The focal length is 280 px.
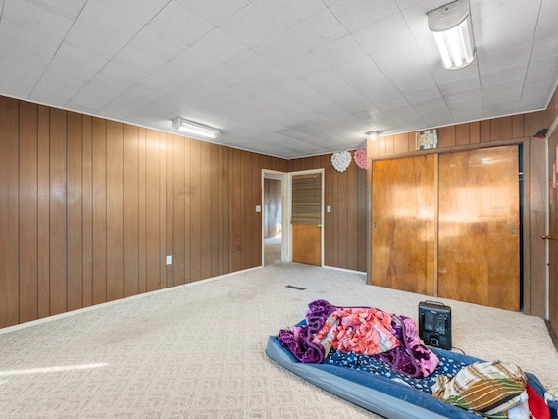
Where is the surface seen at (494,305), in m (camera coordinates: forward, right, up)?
(3.67, 2.76, -1.23)

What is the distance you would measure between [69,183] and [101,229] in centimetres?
67

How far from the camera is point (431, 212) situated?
13.6ft

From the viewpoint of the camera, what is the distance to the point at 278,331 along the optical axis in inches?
114

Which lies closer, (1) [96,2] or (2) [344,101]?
(1) [96,2]

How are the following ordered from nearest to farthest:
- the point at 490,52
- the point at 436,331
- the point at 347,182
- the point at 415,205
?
the point at 490,52, the point at 436,331, the point at 415,205, the point at 347,182

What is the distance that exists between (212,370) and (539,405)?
211 centimetres

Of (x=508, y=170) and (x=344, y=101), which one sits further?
(x=508, y=170)

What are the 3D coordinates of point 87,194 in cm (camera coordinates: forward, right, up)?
(334, -240, 18)

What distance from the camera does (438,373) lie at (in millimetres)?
2110

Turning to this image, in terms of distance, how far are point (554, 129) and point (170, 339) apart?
14.1 ft

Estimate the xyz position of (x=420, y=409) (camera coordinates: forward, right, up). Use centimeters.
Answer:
(161, 80, -114)

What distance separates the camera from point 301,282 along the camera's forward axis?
4.79 metres

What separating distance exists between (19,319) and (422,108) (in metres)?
5.07

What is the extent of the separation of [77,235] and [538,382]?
14.8ft

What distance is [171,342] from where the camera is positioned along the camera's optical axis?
2.58 metres

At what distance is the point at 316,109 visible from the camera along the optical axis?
3291mm

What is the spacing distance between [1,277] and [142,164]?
78.6 inches

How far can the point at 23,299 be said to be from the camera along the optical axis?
2.84 meters

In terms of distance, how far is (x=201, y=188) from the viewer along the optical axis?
4.68 metres

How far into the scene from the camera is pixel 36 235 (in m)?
2.94

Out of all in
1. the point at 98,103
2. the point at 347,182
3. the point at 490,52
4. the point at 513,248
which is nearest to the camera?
the point at 490,52

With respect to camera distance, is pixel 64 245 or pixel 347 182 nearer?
pixel 64 245
